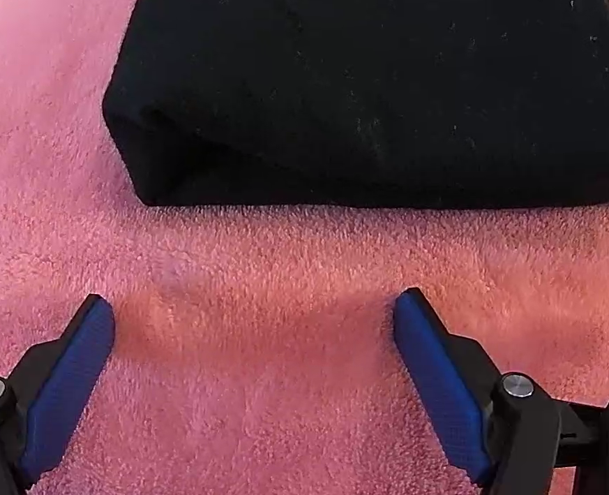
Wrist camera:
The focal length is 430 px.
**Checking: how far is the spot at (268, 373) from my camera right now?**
11.4 cm

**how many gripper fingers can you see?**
two

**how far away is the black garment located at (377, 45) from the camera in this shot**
11.3 cm

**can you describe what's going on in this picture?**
a gripper with blue pads on its two fingers is open above a fuzzy pink surface. a folded piece of black cloth lies just ahead of it, and nothing is being held between the fingers.

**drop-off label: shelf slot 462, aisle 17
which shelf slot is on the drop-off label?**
462

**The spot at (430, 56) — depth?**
11.5 cm

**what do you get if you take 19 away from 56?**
37

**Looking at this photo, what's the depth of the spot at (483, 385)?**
8.1 cm

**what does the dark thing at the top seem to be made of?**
some kind of fabric

